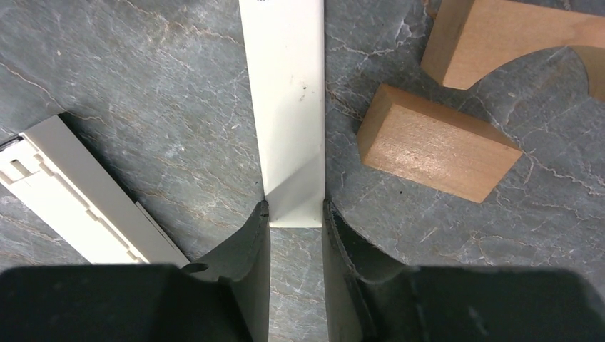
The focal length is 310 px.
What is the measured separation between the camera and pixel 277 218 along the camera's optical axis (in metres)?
0.15

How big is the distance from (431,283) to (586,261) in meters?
0.19

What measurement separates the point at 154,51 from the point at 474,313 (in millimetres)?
129

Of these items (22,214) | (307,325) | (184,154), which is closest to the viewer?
(184,154)

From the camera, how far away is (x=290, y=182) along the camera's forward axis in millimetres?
141

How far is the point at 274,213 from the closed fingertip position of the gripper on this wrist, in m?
0.01

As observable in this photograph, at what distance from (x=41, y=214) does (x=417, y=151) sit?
15.9 centimetres

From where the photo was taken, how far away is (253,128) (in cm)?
13.2

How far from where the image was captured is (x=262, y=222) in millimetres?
111

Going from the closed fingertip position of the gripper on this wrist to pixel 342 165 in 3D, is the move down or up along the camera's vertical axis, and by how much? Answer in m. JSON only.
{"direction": "up", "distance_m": 0.020}

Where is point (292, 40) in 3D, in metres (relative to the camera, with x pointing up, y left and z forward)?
(0.047, 0.003, 0.110)

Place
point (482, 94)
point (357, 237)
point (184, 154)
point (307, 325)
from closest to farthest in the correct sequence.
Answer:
point (357, 237), point (482, 94), point (184, 154), point (307, 325)

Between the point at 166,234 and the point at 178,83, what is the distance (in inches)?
3.39

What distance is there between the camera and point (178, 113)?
0.427 feet

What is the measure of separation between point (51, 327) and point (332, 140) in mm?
114

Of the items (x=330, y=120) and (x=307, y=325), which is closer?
(x=330, y=120)

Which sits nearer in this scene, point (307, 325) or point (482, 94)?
point (482, 94)

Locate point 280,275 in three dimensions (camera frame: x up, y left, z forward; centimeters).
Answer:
(-6.1, 1.2, 18.1)

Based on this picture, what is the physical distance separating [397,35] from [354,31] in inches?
0.59

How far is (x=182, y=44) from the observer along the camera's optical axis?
11.5 centimetres

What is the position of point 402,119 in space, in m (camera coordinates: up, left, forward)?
(0.017, -0.033, 0.101)

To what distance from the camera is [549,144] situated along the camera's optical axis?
129 millimetres

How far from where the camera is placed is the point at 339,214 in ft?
0.40

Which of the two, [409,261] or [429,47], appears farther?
[409,261]

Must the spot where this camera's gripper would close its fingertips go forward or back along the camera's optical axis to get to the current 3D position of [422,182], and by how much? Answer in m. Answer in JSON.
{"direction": "back", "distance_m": 0.036}

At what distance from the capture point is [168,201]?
15.6 cm

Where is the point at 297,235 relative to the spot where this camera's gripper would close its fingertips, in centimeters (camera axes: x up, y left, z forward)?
(-1.7, 0.1, 1.4)
